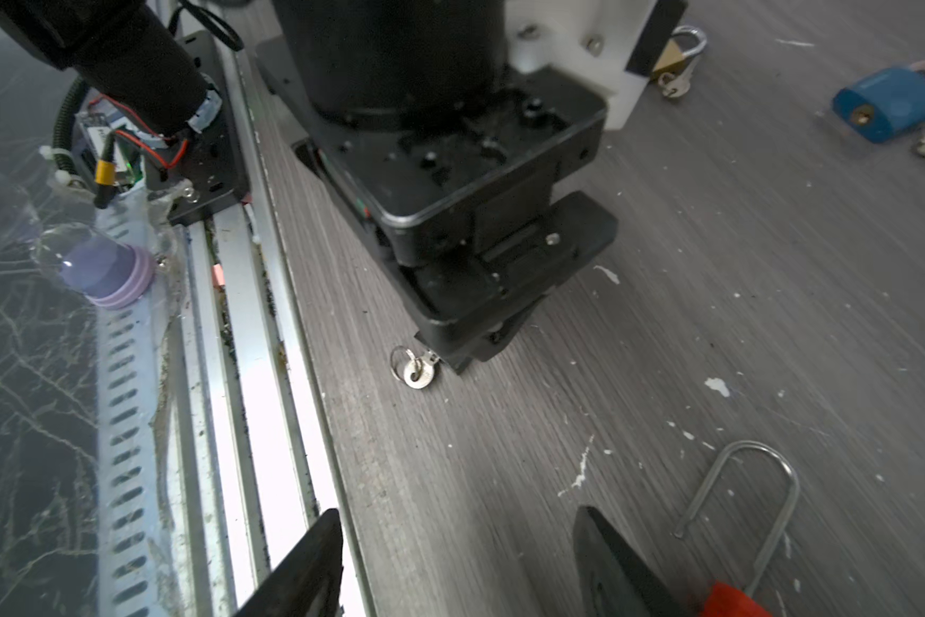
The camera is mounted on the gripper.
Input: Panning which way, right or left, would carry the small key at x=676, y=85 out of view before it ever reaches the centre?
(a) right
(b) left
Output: b
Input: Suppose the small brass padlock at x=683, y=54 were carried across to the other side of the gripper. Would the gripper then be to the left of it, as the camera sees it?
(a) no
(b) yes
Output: a
